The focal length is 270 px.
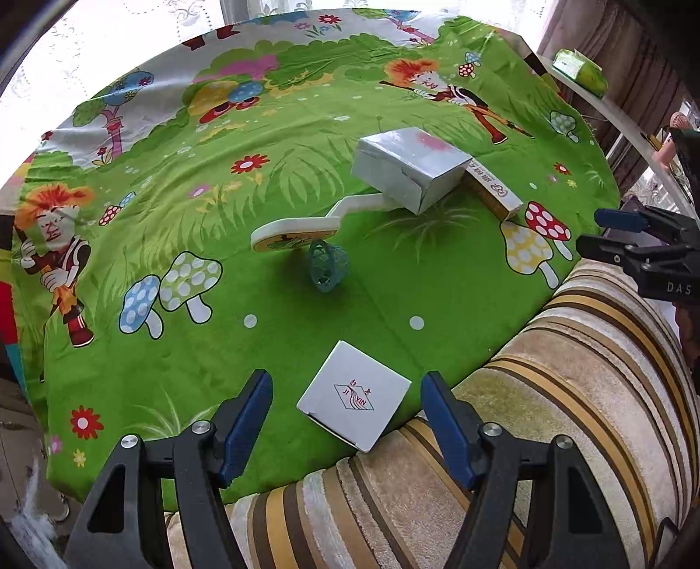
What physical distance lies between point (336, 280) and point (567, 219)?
26.7 cm

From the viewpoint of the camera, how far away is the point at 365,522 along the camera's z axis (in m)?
0.086

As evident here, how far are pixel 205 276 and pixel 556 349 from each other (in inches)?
9.74

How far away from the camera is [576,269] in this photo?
181 mm

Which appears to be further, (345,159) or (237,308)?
(345,159)

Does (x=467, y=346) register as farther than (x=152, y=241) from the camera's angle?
No

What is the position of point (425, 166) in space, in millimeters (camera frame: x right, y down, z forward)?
(56, -95, 164)

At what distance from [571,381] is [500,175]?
0.229 m

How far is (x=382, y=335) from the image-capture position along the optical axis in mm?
172

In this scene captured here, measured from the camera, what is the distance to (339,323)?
17.5 cm

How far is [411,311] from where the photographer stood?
17.8 centimetres

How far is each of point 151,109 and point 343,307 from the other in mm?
445

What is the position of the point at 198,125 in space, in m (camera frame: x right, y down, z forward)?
(-0.215, -0.258, 0.288)

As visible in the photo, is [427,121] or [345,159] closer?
[345,159]

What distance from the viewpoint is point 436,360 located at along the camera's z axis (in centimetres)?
16.5

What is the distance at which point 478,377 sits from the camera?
5.67 inches

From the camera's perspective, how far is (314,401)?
117 millimetres

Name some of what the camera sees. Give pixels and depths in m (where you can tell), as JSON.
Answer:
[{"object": "teal mesh ball", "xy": [328, 267]}, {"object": "small white square box", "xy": [355, 395], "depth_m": 0.118}, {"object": "green packet", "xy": [580, 70]}, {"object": "large silver-white box", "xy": [407, 169], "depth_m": 0.163}, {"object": "long white dental box", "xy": [495, 191], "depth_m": 0.202}]
